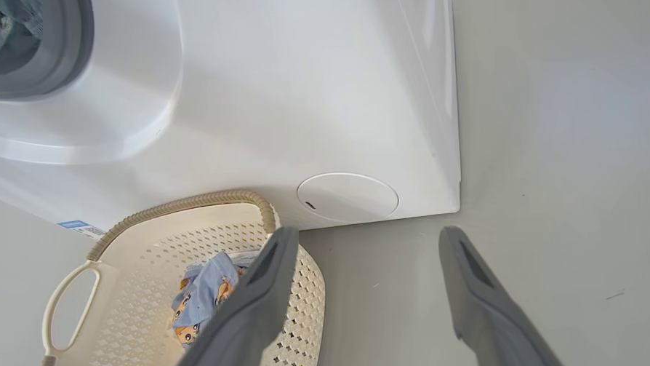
1. Quick one: depth of the basket located at <182, 202>?
About 16.6 inches from the camera.
2. Quick one: depth of the point at <623, 155>?
About 13.3 inches from the camera.
3. Quick one: depth of the point at <117, 94>?
About 12.3 inches from the camera.
4. Quick one: depth of the point at <350, 236>?
About 17.9 inches from the camera.
5. Quick one: depth of the point at <146, 146>?
About 13.5 inches from the camera.
6. Quick one: depth of the point at <484, 77>?
About 18.6 inches from the camera.
7. Of the two, the point at <347, 316> and the point at <185, 60>, which is closest to the camera?
The point at <185, 60> is closer.
8. Using depth, how far is the point at <347, 316> from the basket located at <182, 202>?
It comes to 9.0 inches.
